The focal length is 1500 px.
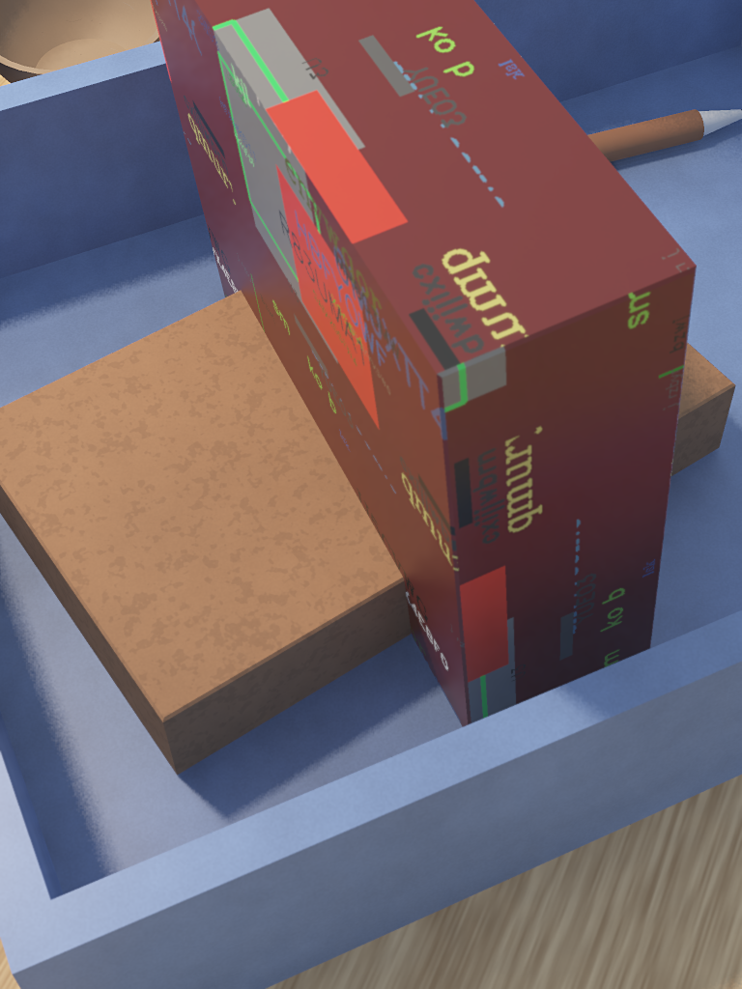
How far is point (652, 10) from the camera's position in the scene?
600 millimetres

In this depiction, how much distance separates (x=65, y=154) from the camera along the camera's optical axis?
0.531 m

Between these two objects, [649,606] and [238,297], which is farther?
[238,297]

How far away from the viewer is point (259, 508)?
45.2cm

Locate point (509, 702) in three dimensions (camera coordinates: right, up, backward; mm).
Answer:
(40, -60, -432)

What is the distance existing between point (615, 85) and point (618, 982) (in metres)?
0.375

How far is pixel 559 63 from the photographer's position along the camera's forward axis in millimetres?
600

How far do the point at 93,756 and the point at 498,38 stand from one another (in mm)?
231

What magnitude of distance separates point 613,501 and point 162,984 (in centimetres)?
16.3

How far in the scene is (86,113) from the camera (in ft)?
1.712

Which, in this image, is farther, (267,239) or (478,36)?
(267,239)

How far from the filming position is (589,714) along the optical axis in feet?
1.194

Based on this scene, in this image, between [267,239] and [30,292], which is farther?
[30,292]

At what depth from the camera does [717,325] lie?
539mm

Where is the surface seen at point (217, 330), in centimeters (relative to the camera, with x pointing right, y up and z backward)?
(-5.1, 5.4, -49.6)

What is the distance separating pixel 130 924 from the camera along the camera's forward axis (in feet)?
1.099

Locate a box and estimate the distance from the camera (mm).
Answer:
(450, 316), 313 mm

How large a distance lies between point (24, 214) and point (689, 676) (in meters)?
0.304
